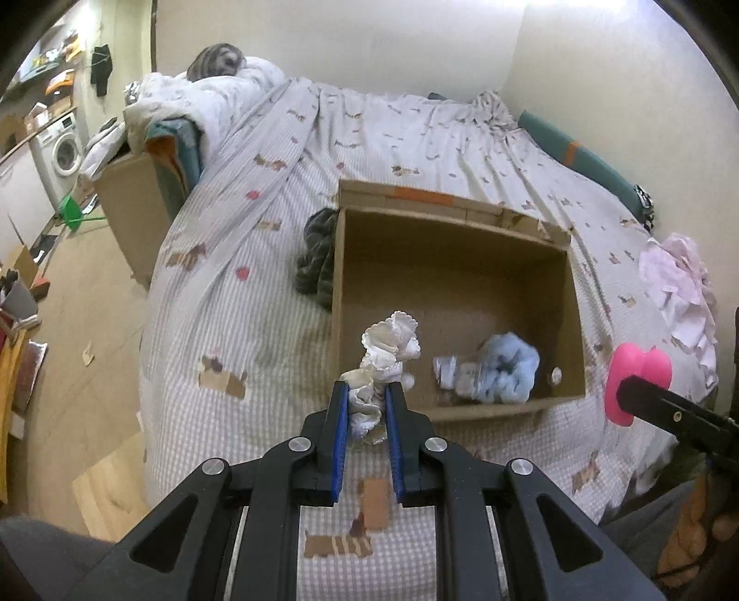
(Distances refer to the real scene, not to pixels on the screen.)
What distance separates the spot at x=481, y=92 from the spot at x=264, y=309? 1831 millimetres.
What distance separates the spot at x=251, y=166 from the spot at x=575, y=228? 833 millimetres.
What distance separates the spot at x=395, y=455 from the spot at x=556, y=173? 1333 millimetres.
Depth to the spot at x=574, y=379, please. 268 millimetres.
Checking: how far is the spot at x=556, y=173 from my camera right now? 914 millimetres.
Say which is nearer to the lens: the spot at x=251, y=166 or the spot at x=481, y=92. The spot at x=251, y=166.
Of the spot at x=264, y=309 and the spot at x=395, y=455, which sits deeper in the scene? The spot at x=264, y=309.
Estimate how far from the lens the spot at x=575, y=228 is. 615 millimetres.
